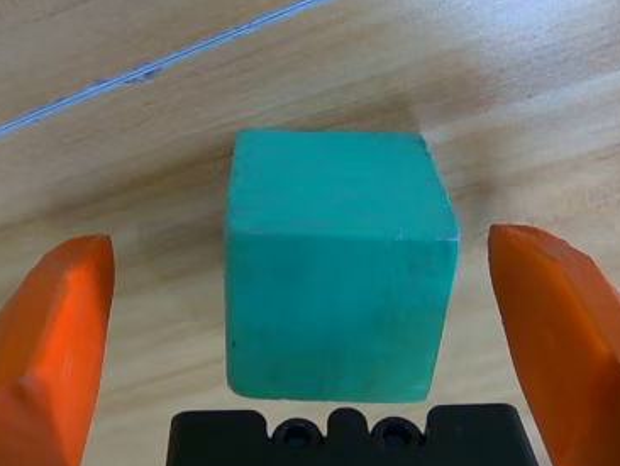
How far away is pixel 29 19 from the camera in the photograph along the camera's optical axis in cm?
12.8

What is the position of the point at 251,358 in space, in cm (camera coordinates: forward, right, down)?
(12.5, -1.1, 2.4)

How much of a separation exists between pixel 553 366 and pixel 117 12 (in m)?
0.10

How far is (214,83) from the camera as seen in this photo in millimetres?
138

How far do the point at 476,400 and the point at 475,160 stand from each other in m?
0.08

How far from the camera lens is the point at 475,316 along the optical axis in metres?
0.18

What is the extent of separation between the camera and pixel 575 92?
14.2cm

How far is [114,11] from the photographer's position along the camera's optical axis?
128 millimetres

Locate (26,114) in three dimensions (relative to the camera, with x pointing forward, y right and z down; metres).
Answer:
(0.140, -0.062, -0.026)

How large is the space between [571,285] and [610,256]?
2.37 inches

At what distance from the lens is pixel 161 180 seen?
0.15 m

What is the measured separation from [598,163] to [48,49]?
4.76 inches

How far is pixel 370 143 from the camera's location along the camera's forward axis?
14.0 centimetres

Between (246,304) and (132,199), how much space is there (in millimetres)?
50

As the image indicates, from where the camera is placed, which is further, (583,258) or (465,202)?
(465,202)

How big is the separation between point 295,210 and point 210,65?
4.1 cm

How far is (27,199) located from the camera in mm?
152

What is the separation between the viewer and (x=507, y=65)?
0.14 metres

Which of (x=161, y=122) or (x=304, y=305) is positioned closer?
(x=304, y=305)

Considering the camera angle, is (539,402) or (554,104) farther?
(554,104)

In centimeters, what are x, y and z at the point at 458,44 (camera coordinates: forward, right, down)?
(13.5, 3.0, -3.8)
